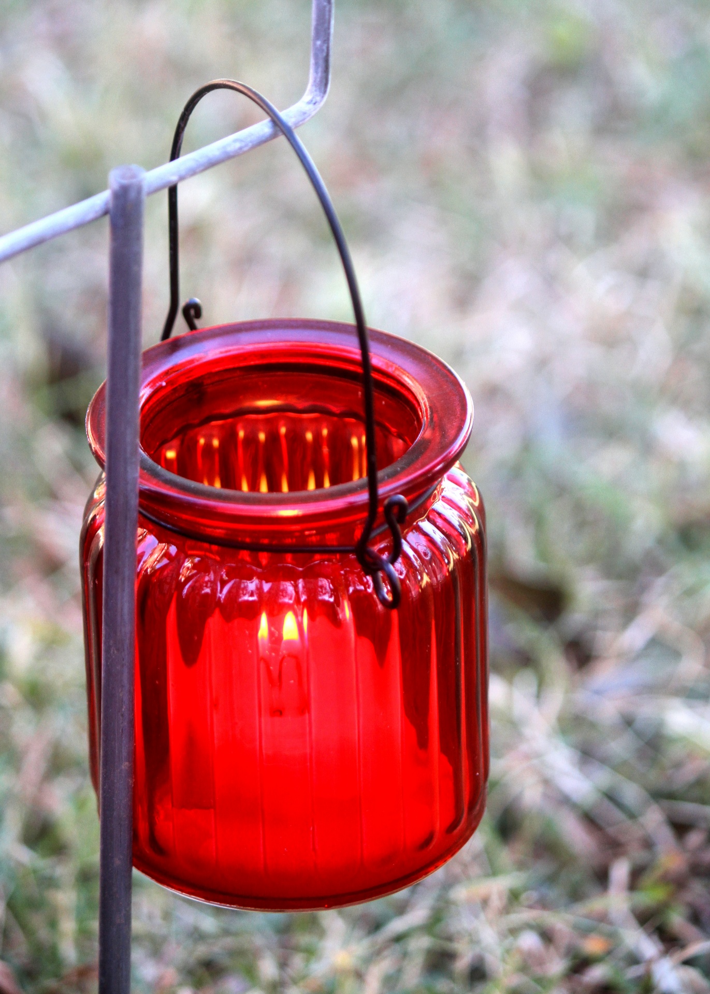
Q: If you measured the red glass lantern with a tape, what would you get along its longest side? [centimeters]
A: 16 cm
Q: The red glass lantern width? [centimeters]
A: 8 cm
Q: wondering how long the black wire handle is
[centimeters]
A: 11 cm
